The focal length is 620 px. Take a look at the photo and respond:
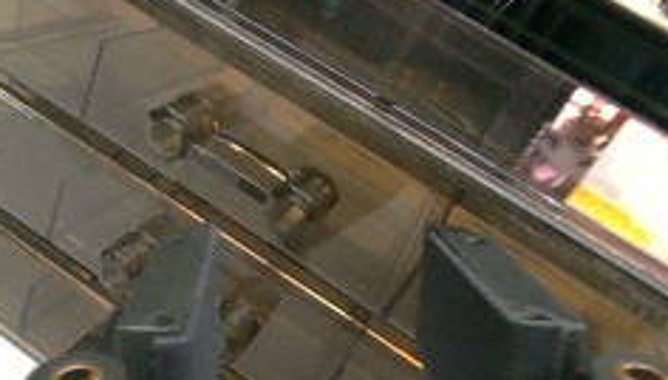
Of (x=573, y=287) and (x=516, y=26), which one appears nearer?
(x=573, y=287)

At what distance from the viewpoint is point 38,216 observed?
0.14 m

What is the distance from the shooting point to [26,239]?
14.0 cm

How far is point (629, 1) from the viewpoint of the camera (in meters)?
1.11

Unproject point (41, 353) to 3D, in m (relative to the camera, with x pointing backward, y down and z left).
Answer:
(-0.153, 0.043, 0.077)

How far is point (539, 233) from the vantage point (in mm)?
90

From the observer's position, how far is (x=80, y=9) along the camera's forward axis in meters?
0.12

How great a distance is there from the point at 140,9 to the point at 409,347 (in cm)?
8.1

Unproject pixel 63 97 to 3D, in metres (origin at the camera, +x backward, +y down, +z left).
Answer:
(-0.123, -0.019, 0.056)

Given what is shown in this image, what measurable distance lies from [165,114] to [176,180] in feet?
0.05

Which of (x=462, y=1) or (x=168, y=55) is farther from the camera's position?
(x=462, y=1)

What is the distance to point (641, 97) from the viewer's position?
65.88 inches

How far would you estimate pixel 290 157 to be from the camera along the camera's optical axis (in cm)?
11.3

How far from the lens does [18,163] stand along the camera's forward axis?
0.13 metres

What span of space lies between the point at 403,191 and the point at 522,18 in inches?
67.55

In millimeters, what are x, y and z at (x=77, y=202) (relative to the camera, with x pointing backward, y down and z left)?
(-131, 3, 57)

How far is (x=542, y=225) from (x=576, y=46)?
1728 mm

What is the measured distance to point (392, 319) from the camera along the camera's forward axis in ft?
0.39

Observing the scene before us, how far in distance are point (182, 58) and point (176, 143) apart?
0.61 inches

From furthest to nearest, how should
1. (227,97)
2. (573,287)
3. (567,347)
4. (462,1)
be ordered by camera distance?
(462,1), (227,97), (573,287), (567,347)

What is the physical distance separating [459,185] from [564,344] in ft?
0.09

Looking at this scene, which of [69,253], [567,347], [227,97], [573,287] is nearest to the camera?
[567,347]

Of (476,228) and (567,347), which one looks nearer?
(567,347)
